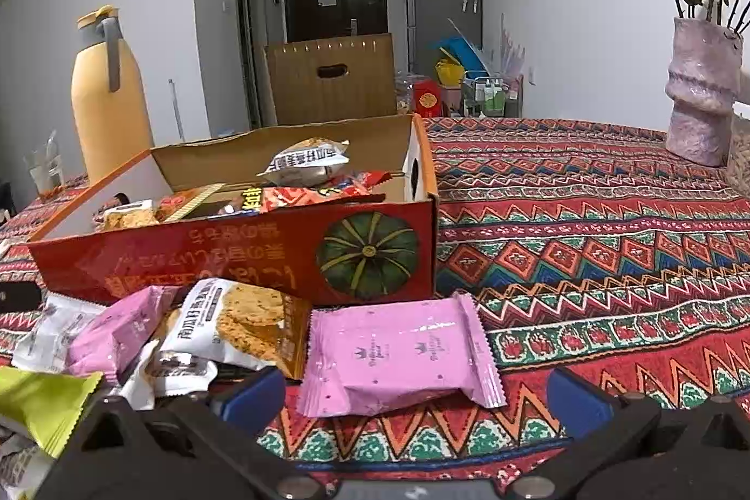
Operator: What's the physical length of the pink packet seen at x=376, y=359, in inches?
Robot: 3.6 in.
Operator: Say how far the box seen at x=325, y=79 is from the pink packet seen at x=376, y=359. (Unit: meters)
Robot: Looks like 1.115 m.
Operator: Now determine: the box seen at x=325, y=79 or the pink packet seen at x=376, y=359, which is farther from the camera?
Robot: My answer is the box.
